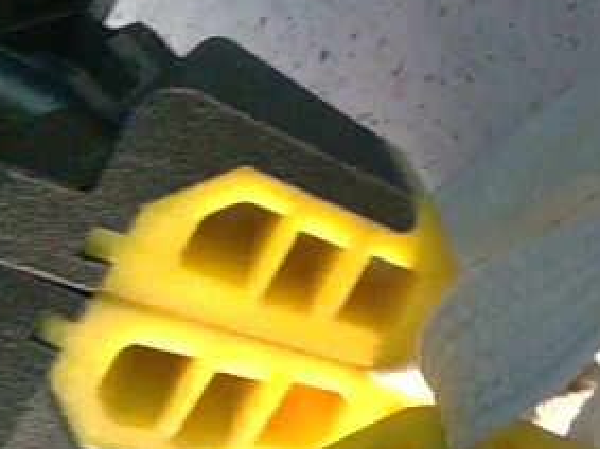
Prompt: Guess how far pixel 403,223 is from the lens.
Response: 10.8 centimetres.

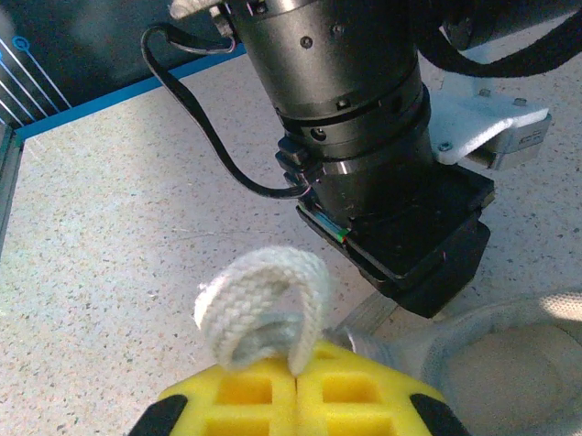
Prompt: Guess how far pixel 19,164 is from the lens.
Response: 43.9 centimetres.

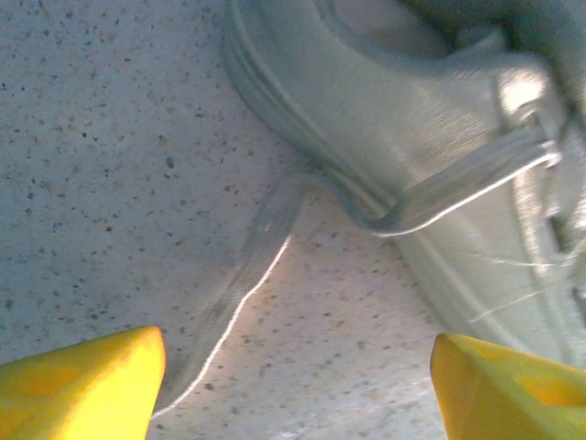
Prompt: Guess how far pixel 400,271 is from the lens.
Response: 17.3 centimetres.

